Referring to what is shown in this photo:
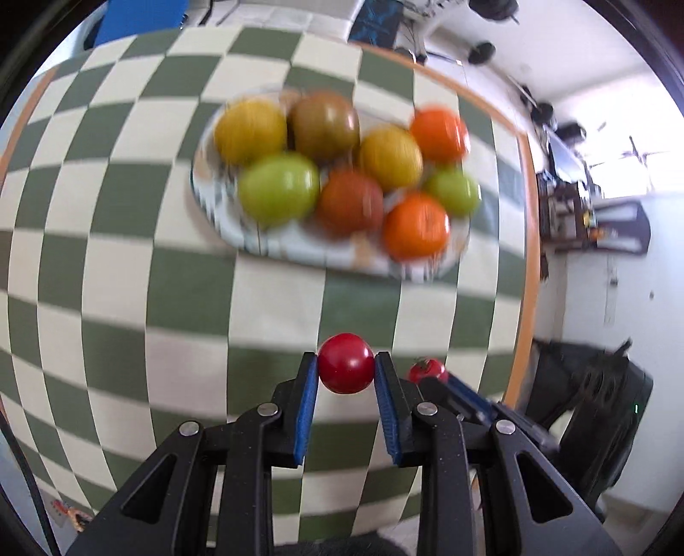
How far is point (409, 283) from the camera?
10.67 inches

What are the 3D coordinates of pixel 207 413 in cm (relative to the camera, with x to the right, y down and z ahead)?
(-12.8, 11.6, 20.3)

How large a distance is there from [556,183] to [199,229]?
2.643 meters

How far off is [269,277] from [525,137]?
0.539 m

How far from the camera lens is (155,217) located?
18.1cm

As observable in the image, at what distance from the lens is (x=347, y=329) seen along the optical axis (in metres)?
0.249

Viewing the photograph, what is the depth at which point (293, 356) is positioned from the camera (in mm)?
231

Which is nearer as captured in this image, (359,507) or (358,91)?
(358,91)

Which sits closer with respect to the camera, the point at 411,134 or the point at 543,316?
the point at 411,134

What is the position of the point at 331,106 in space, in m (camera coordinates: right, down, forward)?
(-0.009, -0.147, 0.171)

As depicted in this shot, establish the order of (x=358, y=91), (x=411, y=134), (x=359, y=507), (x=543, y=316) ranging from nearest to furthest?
(x=411, y=134) < (x=358, y=91) < (x=359, y=507) < (x=543, y=316)

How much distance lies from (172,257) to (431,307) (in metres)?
0.266

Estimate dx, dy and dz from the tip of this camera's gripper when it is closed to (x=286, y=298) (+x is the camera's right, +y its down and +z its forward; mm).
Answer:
(-51, -28, 97)

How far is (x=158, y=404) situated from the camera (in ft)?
0.608

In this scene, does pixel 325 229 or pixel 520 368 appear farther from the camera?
pixel 520 368

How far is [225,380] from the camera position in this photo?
21.0 centimetres

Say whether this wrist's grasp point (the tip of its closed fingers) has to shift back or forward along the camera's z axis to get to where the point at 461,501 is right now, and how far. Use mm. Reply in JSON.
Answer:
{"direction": "back", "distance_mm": 92}

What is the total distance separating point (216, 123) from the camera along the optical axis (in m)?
0.168

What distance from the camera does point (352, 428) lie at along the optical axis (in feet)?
0.836

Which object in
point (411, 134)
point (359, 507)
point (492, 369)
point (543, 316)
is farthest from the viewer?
point (543, 316)

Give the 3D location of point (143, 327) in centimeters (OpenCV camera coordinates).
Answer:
(-17.8, 3.3, 18.1)

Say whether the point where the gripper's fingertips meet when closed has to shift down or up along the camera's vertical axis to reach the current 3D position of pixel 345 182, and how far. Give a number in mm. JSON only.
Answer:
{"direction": "up", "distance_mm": 118}

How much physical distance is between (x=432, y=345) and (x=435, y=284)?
0.231ft

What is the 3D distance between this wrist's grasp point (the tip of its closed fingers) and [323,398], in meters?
0.134

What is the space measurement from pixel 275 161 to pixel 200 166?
82 mm

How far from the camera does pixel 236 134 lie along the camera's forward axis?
0.164 metres

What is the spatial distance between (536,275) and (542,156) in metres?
2.308
